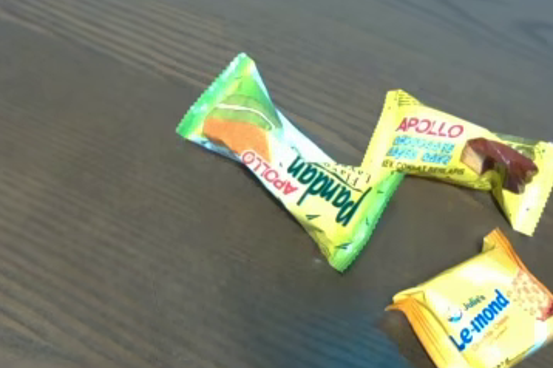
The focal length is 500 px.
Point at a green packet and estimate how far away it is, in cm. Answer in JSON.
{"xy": [334, 195], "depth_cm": 24.0}
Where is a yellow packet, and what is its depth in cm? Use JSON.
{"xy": [485, 314], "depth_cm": 21.8}
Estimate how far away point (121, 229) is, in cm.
24.6
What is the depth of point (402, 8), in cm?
42.7
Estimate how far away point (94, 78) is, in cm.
30.8
